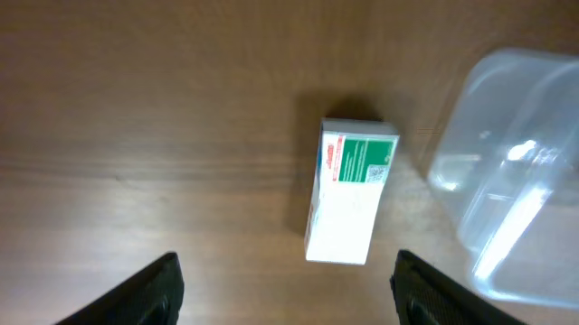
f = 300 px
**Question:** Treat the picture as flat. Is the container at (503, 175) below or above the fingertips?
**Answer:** Above.

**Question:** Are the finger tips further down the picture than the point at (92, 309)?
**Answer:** No.

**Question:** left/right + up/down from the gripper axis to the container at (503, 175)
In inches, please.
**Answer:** 6.8 in to the right, 1.6 in down.

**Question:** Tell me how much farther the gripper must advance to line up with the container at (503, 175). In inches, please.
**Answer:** Roughly 5.4 in.

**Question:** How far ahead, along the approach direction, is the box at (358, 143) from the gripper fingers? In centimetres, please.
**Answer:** Roughly 10.8 cm.

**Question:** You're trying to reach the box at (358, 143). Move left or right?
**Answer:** Right.

